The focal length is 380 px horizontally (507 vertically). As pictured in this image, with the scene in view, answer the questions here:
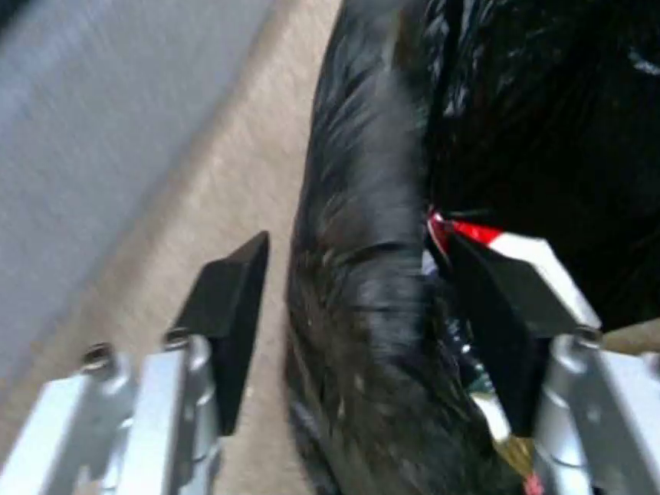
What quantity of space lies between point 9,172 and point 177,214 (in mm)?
158

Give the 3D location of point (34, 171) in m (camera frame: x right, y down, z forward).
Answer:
(-0.220, -0.043, 0.276)

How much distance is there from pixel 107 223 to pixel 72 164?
0.081 meters

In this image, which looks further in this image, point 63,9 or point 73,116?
point 73,116

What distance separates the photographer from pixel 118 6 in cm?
27.8

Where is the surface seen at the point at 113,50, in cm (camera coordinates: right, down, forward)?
(-16.9, -11.5, 29.0)

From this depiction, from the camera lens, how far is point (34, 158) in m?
0.270

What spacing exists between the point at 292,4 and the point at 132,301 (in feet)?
1.121

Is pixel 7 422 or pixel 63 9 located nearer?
pixel 63 9

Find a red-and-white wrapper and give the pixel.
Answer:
(521, 244)

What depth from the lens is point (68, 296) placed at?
0.372m

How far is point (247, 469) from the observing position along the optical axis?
33.3cm

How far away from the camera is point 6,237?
28.0 centimetres

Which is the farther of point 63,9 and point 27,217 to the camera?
point 27,217

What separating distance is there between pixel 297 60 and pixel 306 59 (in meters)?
0.011

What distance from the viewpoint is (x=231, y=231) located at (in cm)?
40.0

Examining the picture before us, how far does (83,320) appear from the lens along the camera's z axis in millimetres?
367

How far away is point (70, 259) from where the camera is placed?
1.154 feet
